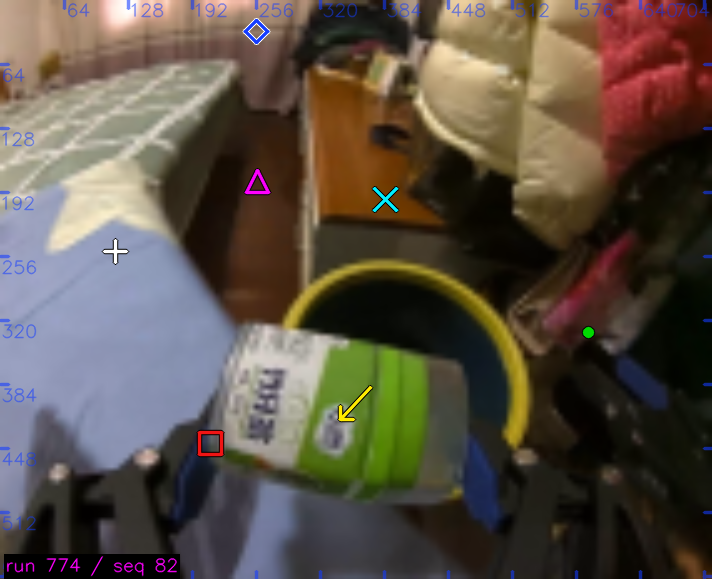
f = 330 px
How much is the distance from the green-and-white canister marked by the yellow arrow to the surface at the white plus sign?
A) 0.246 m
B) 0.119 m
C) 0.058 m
A)
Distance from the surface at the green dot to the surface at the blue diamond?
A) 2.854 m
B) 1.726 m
A)
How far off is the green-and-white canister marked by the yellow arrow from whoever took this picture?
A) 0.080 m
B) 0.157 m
A)
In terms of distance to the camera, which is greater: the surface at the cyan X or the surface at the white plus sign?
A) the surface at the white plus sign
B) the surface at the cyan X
B)
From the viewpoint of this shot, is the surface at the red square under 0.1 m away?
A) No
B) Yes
B)
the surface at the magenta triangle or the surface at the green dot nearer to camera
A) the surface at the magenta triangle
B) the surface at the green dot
B)
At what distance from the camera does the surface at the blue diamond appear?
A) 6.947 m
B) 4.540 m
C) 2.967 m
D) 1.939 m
D)
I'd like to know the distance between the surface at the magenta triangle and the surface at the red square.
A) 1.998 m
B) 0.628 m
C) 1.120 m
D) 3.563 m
A)
